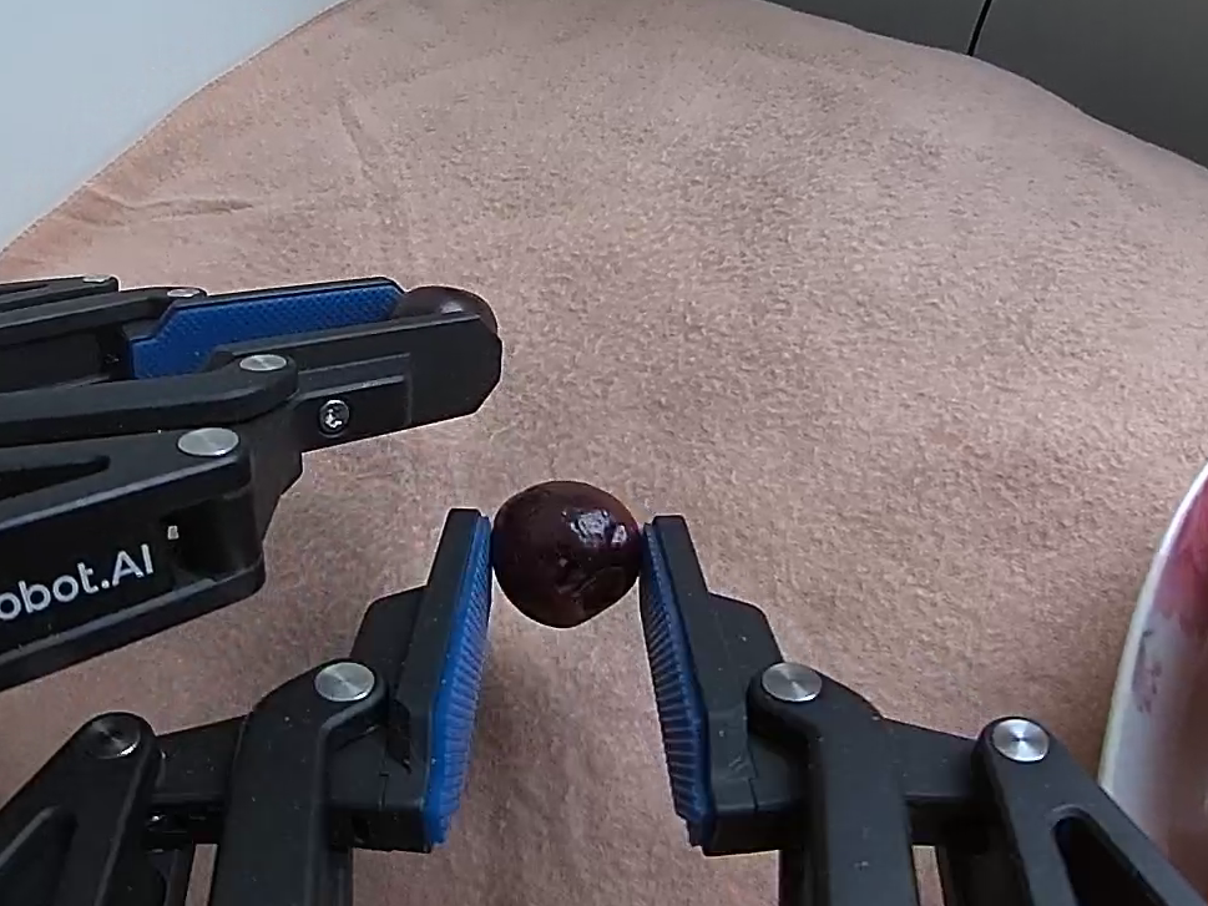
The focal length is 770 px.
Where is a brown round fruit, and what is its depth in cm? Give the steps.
Pixel: (567, 542)
Edge pixels: (566, 481), (566, 627)
Span in the image = 627 - 481 = 146 px
Real span ≈ 2.3 cm
Depth = focal length · real span / span in the image = 770 · 2.3 / 146 = 12.1 cm
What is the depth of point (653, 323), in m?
0.194
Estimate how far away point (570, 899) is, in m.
0.109
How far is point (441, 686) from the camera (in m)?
0.078
